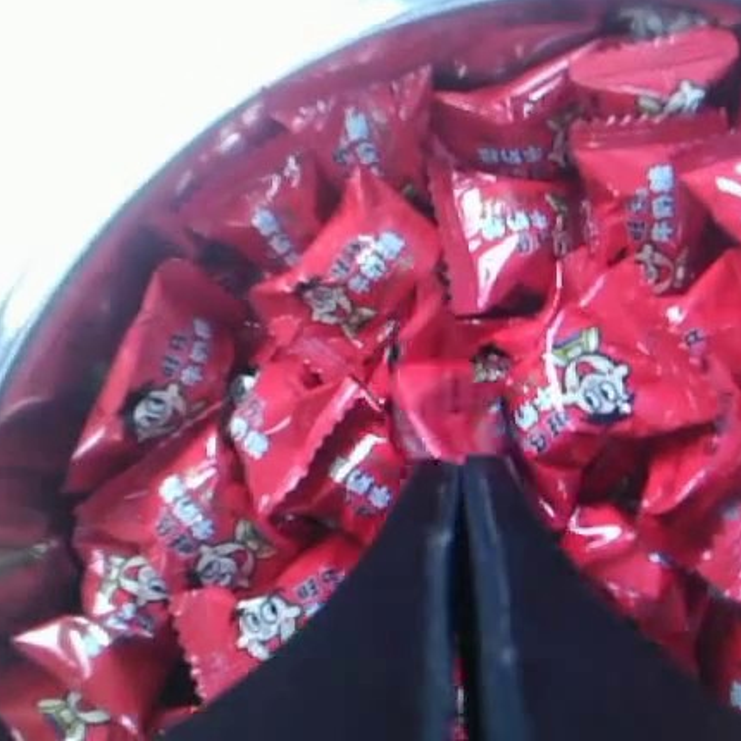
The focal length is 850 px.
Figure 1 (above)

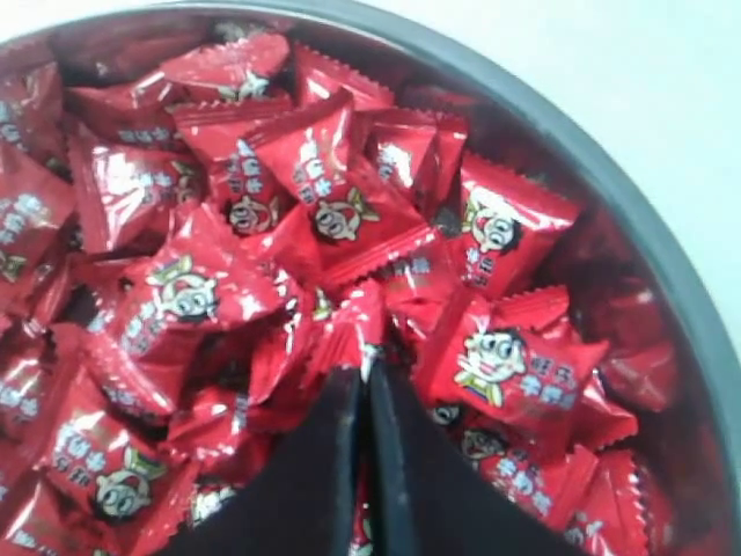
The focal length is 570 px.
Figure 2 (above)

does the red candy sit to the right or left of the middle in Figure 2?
Left
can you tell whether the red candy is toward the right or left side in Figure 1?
Right
